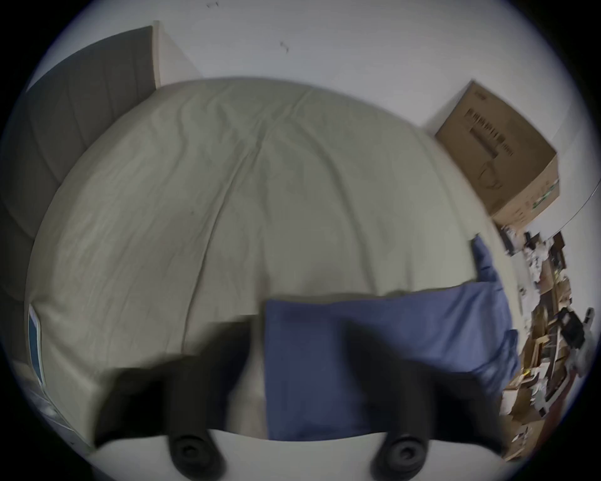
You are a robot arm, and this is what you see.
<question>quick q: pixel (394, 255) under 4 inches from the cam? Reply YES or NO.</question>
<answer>NO</answer>
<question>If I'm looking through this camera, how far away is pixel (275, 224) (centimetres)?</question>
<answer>Estimated at 19.4 centimetres.</answer>
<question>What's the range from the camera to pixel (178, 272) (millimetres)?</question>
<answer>146 millimetres or so.</answer>
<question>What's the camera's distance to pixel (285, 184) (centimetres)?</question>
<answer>Close to 22.6 centimetres.</answer>
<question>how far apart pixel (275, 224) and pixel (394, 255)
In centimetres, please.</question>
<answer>Just about 15.5 centimetres.</answer>
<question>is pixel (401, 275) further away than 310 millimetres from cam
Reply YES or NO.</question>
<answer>NO</answer>
